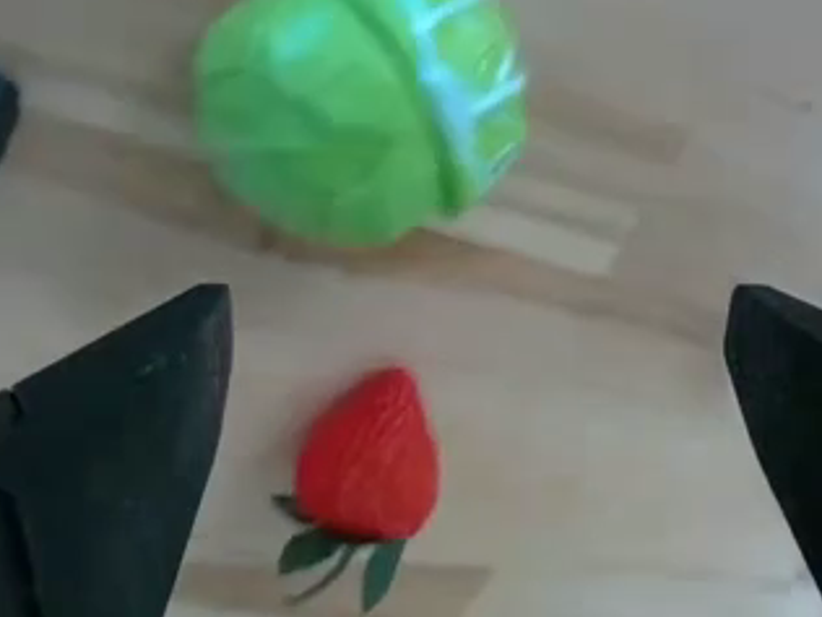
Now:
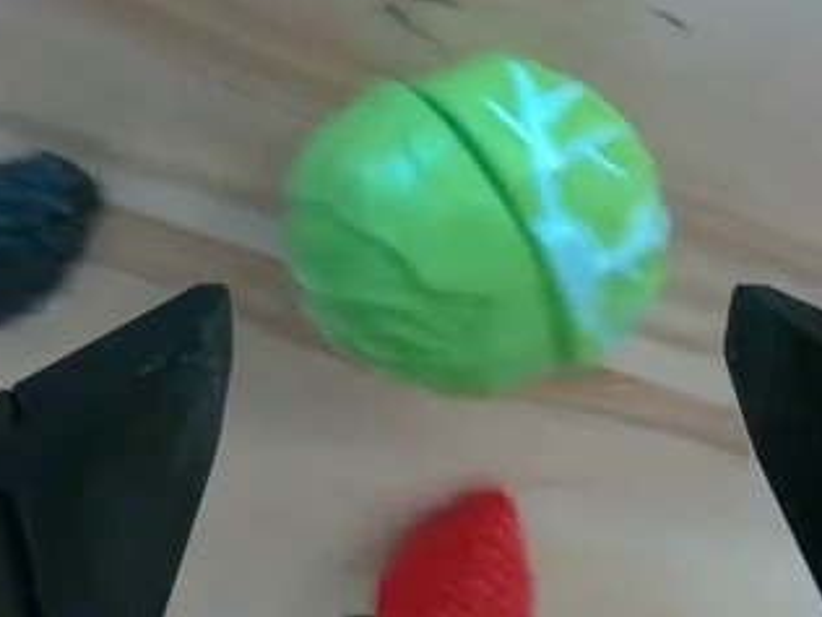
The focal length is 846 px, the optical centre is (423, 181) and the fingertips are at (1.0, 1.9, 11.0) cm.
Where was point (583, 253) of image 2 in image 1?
[459, 97]
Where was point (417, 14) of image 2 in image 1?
out of view
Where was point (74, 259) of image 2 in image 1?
out of view
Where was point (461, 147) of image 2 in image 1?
[348, 10]
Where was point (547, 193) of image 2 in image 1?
[425, 47]
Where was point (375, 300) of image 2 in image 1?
[289, 148]
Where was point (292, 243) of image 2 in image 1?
[204, 122]
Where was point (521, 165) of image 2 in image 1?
[402, 22]
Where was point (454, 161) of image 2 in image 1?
[344, 21]
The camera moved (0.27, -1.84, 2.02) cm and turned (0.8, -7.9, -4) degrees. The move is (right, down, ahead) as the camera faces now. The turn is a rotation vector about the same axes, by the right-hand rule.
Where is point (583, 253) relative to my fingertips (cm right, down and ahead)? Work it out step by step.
In image 1: (459, 97)
Lens distortion: small
With the camera's turn undone = (459, 97) rotated by (-0.8, 7.9, 4) degrees = (583, 115)
Disparity in y = 115 - 253 = -138 px
Pixels from centre = 115 - 181 = -66 px
Depth = (focal length * move down - pixels from centre * move ahead) / disparity = (846 * (-1.84) - (-66) * 2.02) / (-138) = (-1556.64 - (-133.32)) / (-138) = -1423.32 / (-138) = 10.3 cm
Right of the camera = (x - centre x) * depth / focal length = (583 - 423) * 10.3 / 846 = 1.9 cm
Down from the camera = (y - centre y) * depth / focal length = (253 - 181) * 10.3 / 846 = 0.9 cm
Offset = (right, down, depth) - fingertips = (1.9, 0.9, 10.3) - (1.0, 1.9, 11.0) = (0.9, -1.0, -0.7) cm
Between the fingers? maybe
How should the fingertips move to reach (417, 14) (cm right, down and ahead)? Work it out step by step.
In image 1: out of view, so can't triangulate
Depth by eye: about 12.8 cm
Right of the camera = (x - centre x) * depth / focal length = (417 - 423) * 12.8 / 846 = -0.1 cm
Down from the camera = (y - centre y) * depth / focal length = (14 - 181) * 12.8 / 846 = -2.5 cm
Offset = (right, down, depth) - fingertips = (-0.1, -2.5, 12.8) - (1.0, 1.9, 11.0) = (-1.1, -4.4, 1.8) cm
Between the fingers? no
